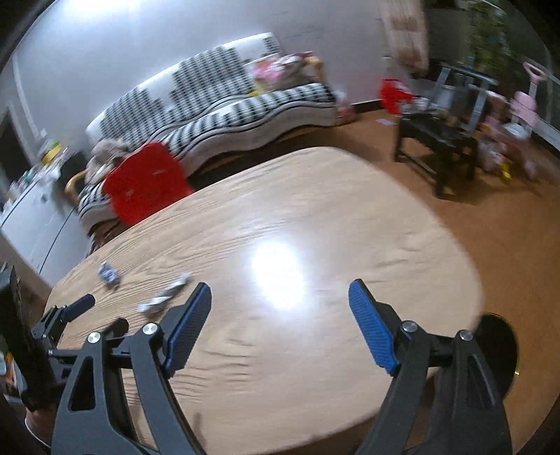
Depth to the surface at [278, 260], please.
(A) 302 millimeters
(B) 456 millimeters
A
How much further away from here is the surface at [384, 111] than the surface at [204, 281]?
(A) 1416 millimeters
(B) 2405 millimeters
A
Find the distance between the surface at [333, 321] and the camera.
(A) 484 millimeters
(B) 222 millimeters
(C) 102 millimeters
B
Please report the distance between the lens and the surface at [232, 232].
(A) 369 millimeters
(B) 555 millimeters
A
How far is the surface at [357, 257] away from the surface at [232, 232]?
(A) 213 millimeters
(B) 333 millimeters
A
